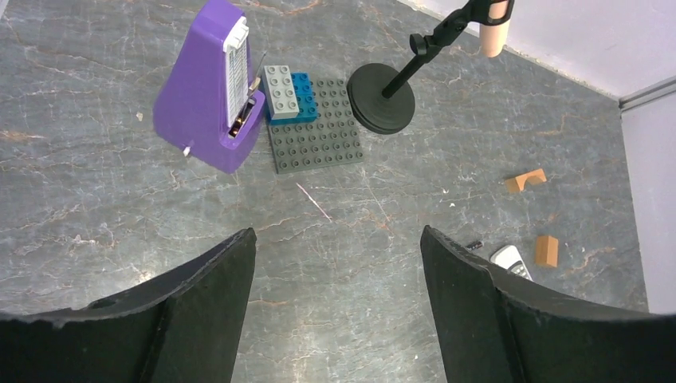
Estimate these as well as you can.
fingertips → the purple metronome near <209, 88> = 21.1 centimetres.
